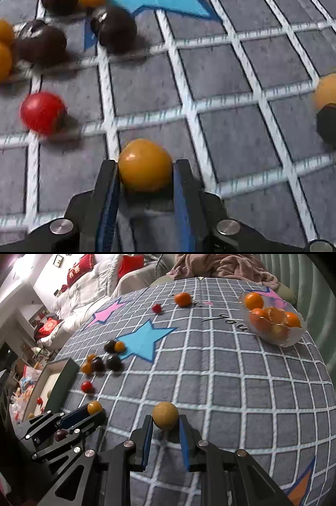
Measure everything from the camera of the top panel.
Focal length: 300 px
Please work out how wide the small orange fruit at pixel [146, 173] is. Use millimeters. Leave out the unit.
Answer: 21
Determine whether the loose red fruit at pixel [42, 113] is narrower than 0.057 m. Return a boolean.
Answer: true
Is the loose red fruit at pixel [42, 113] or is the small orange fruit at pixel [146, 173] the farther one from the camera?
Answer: loose red fruit
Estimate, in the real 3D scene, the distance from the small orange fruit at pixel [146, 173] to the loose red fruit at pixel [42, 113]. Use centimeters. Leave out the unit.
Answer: 5.5
